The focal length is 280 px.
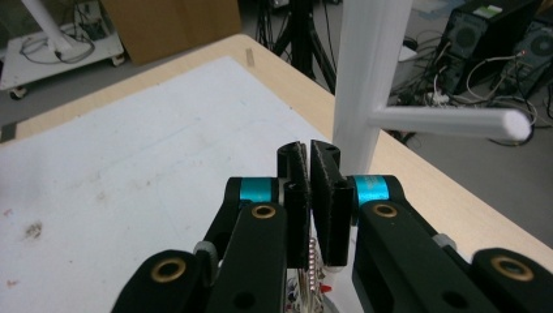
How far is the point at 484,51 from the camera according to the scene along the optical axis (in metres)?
1.169

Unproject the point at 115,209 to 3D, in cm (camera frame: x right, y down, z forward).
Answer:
(-18.1, 6.0, 31.7)

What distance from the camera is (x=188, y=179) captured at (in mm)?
335

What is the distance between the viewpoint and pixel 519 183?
103.1cm

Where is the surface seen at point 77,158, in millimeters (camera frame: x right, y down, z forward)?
(-264, 3, 374)

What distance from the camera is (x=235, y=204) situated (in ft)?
0.277

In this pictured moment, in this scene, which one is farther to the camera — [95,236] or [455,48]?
[455,48]

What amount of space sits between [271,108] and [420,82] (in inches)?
46.77

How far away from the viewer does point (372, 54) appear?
8.7 centimetres

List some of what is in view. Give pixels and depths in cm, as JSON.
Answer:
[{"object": "side peg", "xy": [449, 120], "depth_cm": 7.9}]

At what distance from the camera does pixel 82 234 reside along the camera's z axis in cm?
30.0

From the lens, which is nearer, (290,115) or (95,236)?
(95,236)

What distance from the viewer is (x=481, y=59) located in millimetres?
1201

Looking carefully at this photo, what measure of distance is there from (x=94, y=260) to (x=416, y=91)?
1.371 meters

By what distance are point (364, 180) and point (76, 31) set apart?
239.3 centimetres

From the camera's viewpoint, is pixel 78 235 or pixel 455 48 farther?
pixel 455 48

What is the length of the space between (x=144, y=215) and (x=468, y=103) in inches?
55.38

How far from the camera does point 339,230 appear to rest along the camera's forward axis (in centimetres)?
8.0
